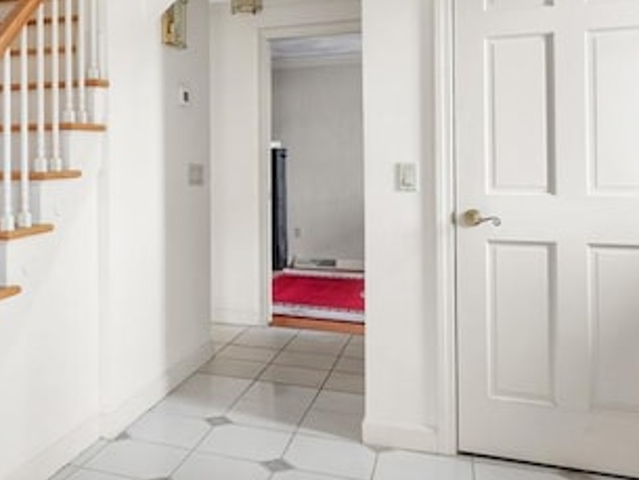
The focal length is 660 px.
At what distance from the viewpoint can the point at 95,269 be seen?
288 centimetres

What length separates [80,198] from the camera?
8.99 ft

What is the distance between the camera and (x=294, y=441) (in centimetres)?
304

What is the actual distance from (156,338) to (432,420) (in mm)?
1403

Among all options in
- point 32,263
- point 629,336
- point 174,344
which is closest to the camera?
point 32,263

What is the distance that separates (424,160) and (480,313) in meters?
0.68

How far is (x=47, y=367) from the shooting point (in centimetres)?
250

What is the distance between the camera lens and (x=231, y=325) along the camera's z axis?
16.8ft

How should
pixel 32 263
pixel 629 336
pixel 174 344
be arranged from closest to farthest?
1. pixel 32 263
2. pixel 629 336
3. pixel 174 344

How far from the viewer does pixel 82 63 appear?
2.79 metres

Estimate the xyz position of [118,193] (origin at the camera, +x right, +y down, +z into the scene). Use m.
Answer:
(-0.94, -0.22, 2.96)

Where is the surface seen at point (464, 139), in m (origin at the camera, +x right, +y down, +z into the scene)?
(0.57, -0.42, 2.86)

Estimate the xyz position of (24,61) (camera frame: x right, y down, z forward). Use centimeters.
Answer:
(-111, -67, 229)

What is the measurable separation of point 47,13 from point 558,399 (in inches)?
114

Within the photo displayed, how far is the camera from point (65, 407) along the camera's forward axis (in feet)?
8.70

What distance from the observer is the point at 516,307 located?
2901mm

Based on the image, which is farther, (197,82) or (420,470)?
(197,82)

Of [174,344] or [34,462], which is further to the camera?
[174,344]

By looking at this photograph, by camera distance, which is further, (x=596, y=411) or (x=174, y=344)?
(x=174, y=344)

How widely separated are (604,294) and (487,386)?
584 mm

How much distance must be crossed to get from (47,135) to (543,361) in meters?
2.28

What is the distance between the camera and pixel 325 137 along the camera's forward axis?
8.36 m

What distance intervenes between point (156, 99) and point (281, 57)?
490 centimetres
